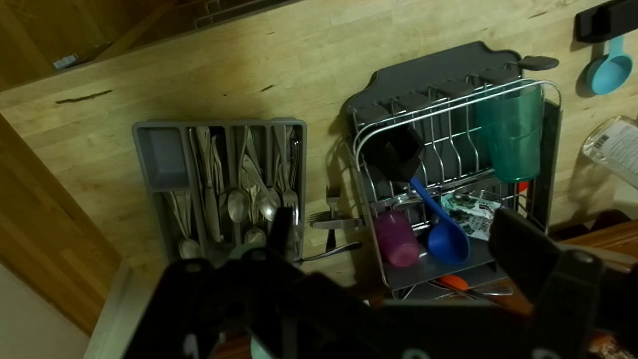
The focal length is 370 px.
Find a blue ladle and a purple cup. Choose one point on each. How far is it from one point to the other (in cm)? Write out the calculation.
Blue ladle: pixel (448, 244), depth ≈ 68.1 cm
Purple cup: pixel (397, 244), depth ≈ 63.0 cm
Difference across the image ≈ 10.6 cm
Depth difference = 68.1 − 63.0 = 5.1 cm
Straight-line distance = √(difference across the image² + depth difference²) = √(10.6² + 5.1²) = 11.8 cm
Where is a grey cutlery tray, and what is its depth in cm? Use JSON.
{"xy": [161, 155], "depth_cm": 59.9}
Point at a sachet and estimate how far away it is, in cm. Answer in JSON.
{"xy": [471, 215], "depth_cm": 64.4}
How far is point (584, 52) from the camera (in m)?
0.629
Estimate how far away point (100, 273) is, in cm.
188.9
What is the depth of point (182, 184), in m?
0.611
